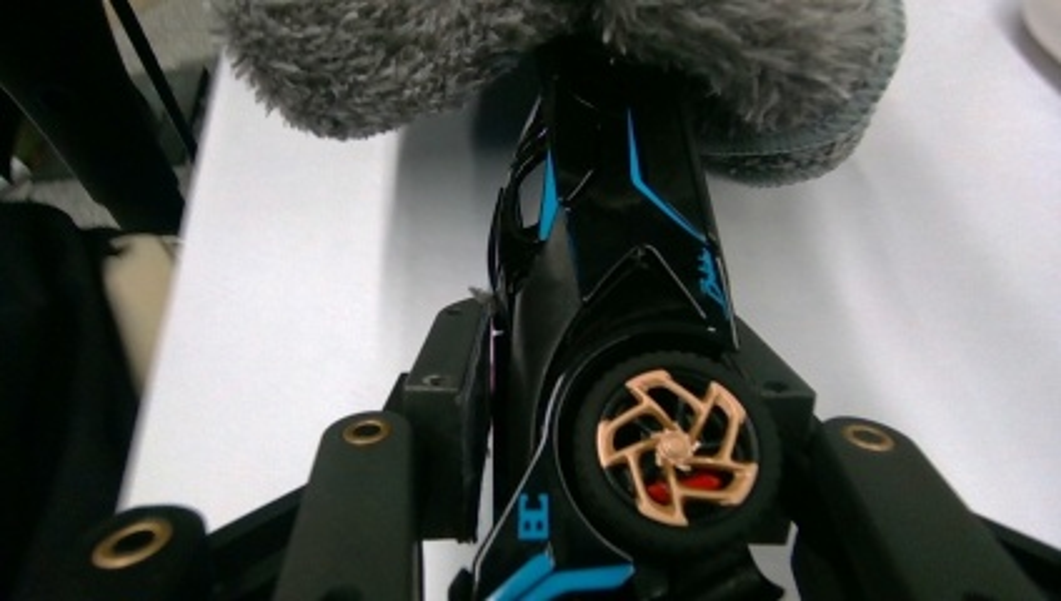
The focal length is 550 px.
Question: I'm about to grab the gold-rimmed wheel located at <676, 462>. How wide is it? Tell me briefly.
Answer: roughly 2.3 centimeters

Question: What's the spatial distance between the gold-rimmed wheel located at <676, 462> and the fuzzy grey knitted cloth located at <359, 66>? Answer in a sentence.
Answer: That's roughly 8.7 centimeters.

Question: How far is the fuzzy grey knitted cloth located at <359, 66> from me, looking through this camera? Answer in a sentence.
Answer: It's 10.0 centimeters away.

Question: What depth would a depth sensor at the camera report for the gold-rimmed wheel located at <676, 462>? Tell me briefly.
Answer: About 6.0 centimeters.

